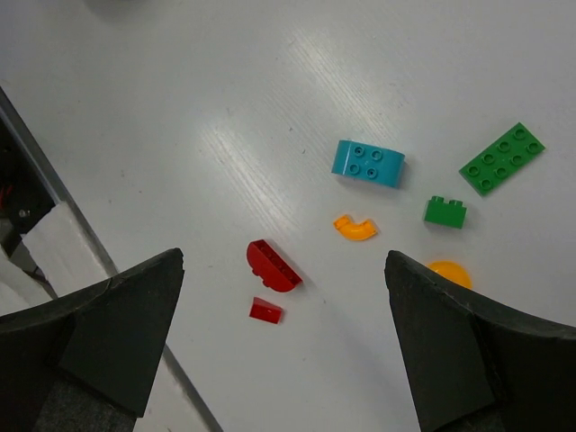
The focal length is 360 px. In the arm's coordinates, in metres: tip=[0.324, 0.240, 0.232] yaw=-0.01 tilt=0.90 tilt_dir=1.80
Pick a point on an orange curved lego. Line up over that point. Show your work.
Orange curved lego: pixel (353, 231)
Spot straight below the gripper: (352, 231)
Error right in the image ≈ 0.001 m
Error up in the image ≈ 0.000 m
Image right, in the arm's axes = (cos(yaw), sin(yaw)) = (cos(-0.01), sin(-0.01)) = (1.000, -0.010)
Image up, in the arm's axes = (-sin(yaw), cos(yaw)) = (0.010, 1.000)
Move = error right * image right + error up * image up = 0.001 * (1.000, -0.010) + 0.000 * (0.010, 1.000) = (0.001, 0.000) m
New position = tip + move = (0.324, 0.240) + (0.001, 0.000) = (0.325, 0.240) m
Distance to move = sqrt(0.001^2 + 0.000^2) = 0.001 m
Lined up already (within 0.02 m)? 0.001 < 0.02, so yes
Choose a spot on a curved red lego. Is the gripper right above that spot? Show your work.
Curved red lego: pixel (266, 265)
Spot straight below the gripper: (352, 231)
Error right in the image ≈ -0.082 m
Error up in the image ≈ -0.034 m
Image right, in the arm's axes = (cos(yaw), sin(yaw)) = (cos(-0.01), sin(-0.01)) = (1.000, -0.010)
Image up, in the arm's axes = (-sin(yaw), cos(yaw)) = (0.010, 1.000)
Move = error right * image right + error up * image up = -0.082 * (1.000, -0.010) + (-0.034) * (0.010, 1.000) = (-0.082, -0.033) m
New position = tip + move = (0.324, 0.240) + (-0.082, -0.033) = (0.242, 0.207) m
Distance to move = sqrt((-0.082)^2 + (-0.033)^2) = 0.088 m
Lined up (within 0.02 m)? 0.088 >= 0.02, so no
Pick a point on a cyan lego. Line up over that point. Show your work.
Cyan lego: pixel (366, 162)
Spot straight below the gripper: (352, 231)
Error right in the image ≈ 0.017 m
Error up in the image ≈ 0.063 m
Image right, in the arm's axes = (cos(yaw), sin(yaw)) = (cos(-0.01), sin(-0.01)) = (1.000, -0.010)
Image up, in the arm's axes = (-sin(yaw), cos(yaw)) = (0.010, 1.000)
Move = error right * image right + error up * image up = 0.017 * (1.000, -0.010) + 0.063 * (0.010, 1.000) = (0.018, 0.063) m
New position = tip + move = (0.324, 0.240) + (0.018, 0.063) = (0.342, 0.303) m
Distance to move = sqrt(0.018^2 + 0.063^2) = 0.066 m
Lined up already (within 0.02 m)? 0.066 >= 0.02, so no
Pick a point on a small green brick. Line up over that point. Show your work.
Small green brick: pixel (517, 148)
Spot straight below the gripper: (352, 231)
Error right in the image ≈ 0.144 m
Error up in the image ≈ 0.076 m
Image right, in the arm's axes = (cos(yaw), sin(yaw)) = (cos(-0.01), sin(-0.01)) = (1.000, -0.010)
Image up, in the arm's axes = (-sin(yaw), cos(yaw)) = (0.010, 1.000)
Move = error right * image right + error up * image up = 0.144 * (1.000, -0.010) + 0.076 * (0.010, 1.000) = (0.145, 0.075) m
New position = tip + move = (0.324, 0.240) + (0.145, 0.075) = (0.469, 0.315) m
Distance to move = sqrt(0.145^2 + 0.075^2) = 0.163 m
Lined up already (within 0.02 m)? 0.163 >= 0.02, so no
